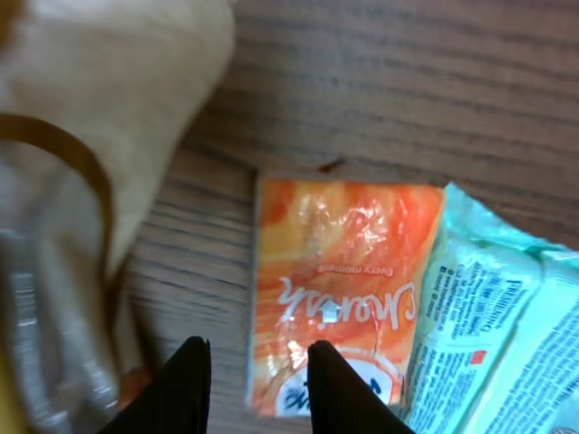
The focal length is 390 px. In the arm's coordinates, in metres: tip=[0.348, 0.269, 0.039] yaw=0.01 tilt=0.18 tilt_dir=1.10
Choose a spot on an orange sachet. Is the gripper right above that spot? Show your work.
Orange sachet: pixel (345, 289)
Spot straight below the gripper: (256, 312)
Offset right in the picture ≈ 0.026 m
Offset up in the picture ≈ 0.006 m
Picture right, in the arm's axes = (cos(yaw), sin(yaw)) = (cos(0.01), sin(0.01)) = (1.000, 0.010)
Picture up, in the arm's axes = (-sin(yaw), cos(yaw)) = (-0.010, 1.000)
Move = offset right * picture right + offset up * picture up = 0.026 * (1.000, 0.010) + 0.006 * (-0.010, 1.000) = (0.026, 0.006) m
Goal = tip + move = (0.348, 0.269) + (0.026, 0.006) = (0.374, 0.275) m
Distance to move = sqrt(0.026^2 + 0.006^2) = 0.027 m
Lined up (within 0.02 m)? 0.027 >= 0.02, so no
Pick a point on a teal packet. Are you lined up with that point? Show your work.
Teal packet: pixel (533, 326)
Spot straight below the gripper: (256, 312)
Offset right in the picture ≈ 0.083 m
Offset up in the picture ≈ -0.005 m
Picture right, in the arm's axes = (cos(yaw), sin(yaw)) = (cos(0.01), sin(0.01)) = (1.000, 0.010)
Picture up, in the arm's axes = (-sin(yaw), cos(yaw)) = (-0.010, 1.000)
Move = offset right * picture right + offset up * picture up = 0.083 * (1.000, 0.010) + (-0.005) * (-0.010, 1.000) = (0.083, -0.004) m
Goal = tip + move = (0.348, 0.269) + (0.083, -0.004) = (0.431, 0.265) m
Distance to move = sqrt(0.083^2 + (-0.004)^2) = 0.083 m
Lined up (within 0.02 m)? 0.083 >= 0.02, so no
